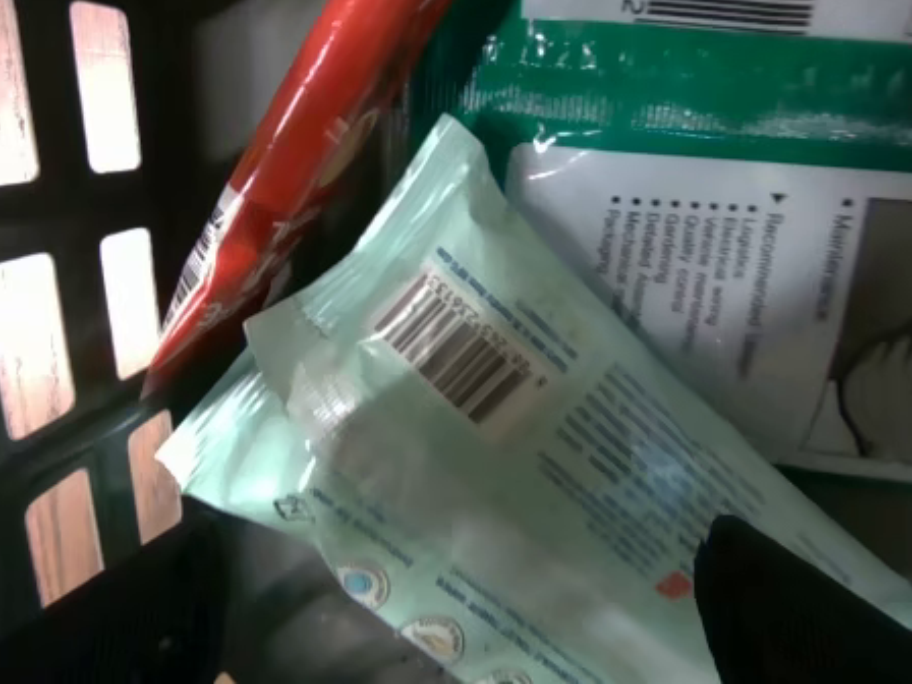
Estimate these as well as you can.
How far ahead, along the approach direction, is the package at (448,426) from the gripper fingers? 32 mm.
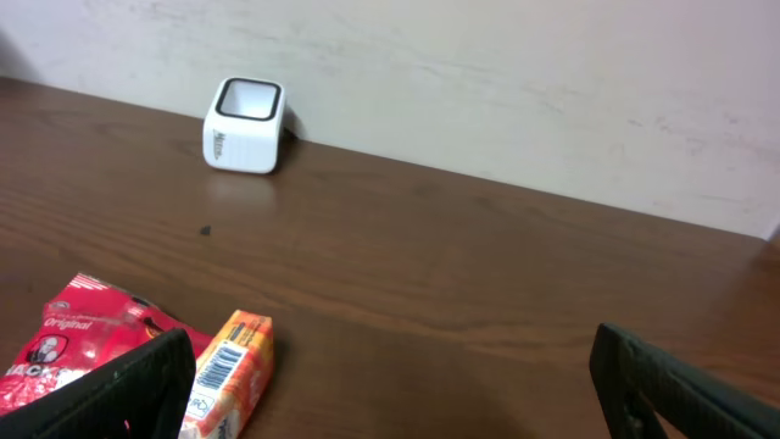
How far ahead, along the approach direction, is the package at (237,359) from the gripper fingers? 90 mm.
